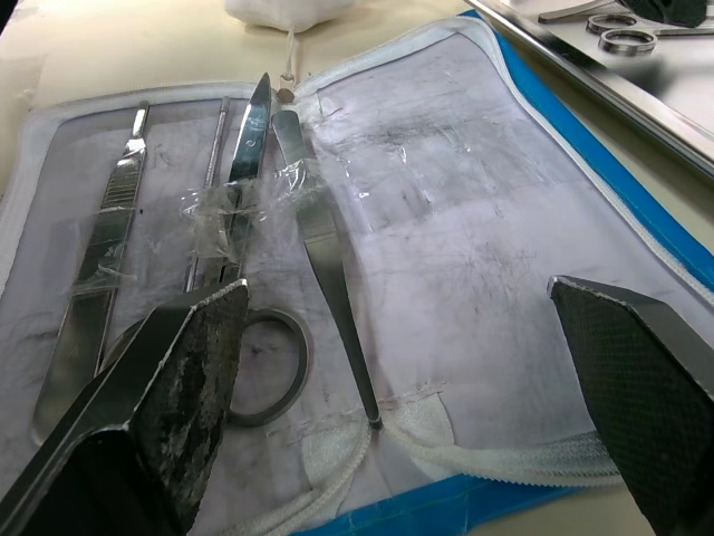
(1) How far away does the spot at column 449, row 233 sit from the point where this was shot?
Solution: I'd say 11.0 centimetres.
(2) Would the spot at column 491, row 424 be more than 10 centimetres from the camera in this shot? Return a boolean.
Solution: False
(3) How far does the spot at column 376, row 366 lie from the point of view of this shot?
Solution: I'd say 9.0 centimetres.
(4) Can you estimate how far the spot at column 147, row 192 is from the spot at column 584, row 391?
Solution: Around 12.2 centimetres, point to point.
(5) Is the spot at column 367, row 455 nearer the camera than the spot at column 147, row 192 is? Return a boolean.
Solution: True
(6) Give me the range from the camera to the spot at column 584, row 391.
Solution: It's roughly 8.3 centimetres from the lens.
